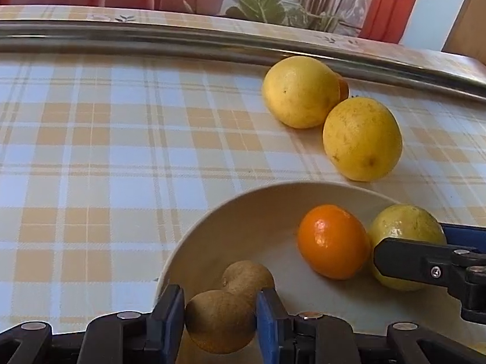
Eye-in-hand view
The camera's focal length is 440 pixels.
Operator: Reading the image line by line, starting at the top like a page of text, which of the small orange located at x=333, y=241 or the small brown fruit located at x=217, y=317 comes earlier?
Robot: the small orange
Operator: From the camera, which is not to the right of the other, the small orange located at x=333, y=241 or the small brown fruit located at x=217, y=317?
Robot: the small brown fruit
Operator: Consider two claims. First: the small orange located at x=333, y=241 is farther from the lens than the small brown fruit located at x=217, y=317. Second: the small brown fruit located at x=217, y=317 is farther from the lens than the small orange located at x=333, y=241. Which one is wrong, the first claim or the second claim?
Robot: the second claim
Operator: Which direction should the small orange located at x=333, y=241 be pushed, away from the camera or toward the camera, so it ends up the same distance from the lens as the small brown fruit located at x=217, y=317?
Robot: toward the camera
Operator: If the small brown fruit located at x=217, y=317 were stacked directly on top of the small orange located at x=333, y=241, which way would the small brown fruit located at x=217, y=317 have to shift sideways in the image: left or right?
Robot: right
